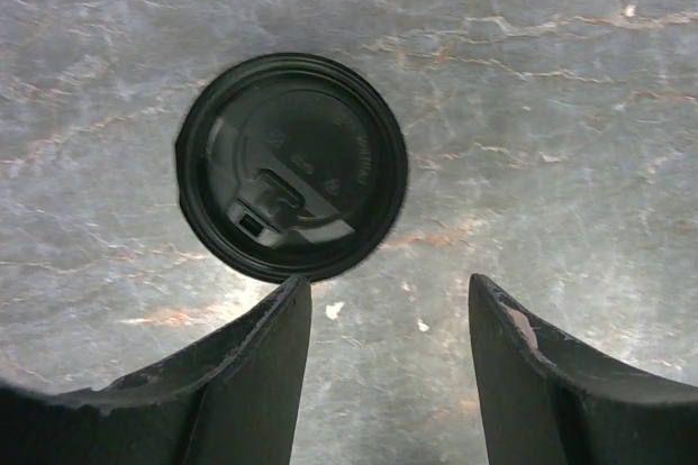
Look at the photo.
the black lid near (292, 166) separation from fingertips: 8 cm.
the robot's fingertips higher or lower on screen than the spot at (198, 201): Lower.
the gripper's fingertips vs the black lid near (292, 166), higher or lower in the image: Lower.
